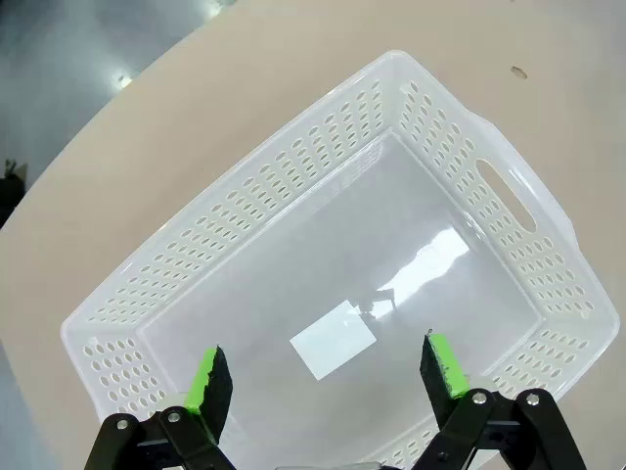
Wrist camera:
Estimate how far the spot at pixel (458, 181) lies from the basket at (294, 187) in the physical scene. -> 112 millimeters
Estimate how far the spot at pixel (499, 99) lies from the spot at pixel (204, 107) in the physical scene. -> 246 millimeters
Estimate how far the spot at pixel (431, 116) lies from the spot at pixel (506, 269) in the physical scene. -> 120 millimeters
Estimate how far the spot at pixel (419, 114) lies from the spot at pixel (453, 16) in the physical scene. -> 146 millimeters
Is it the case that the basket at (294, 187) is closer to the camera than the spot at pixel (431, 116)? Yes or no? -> no
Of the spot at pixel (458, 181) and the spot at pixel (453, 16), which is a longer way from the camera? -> the spot at pixel (453, 16)
